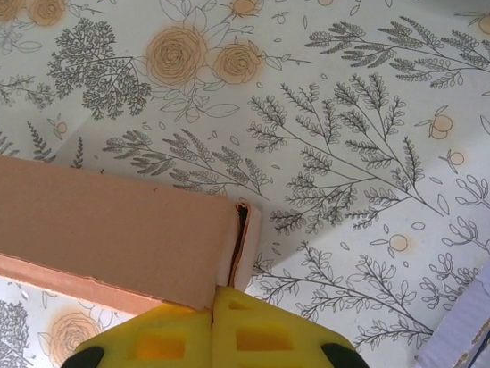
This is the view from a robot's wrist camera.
(1) For a straight-on approach to the box near [70, 220], what lateral and vertical repositioning does the gripper need first?
Solution: Move 0.043m to the left and 0.014m up to align with the box near [70, 220].
(2) Along the direction of approach, how far does the box near [70, 220] lie ahead of the tips?
Solution: Close to 0.022m.
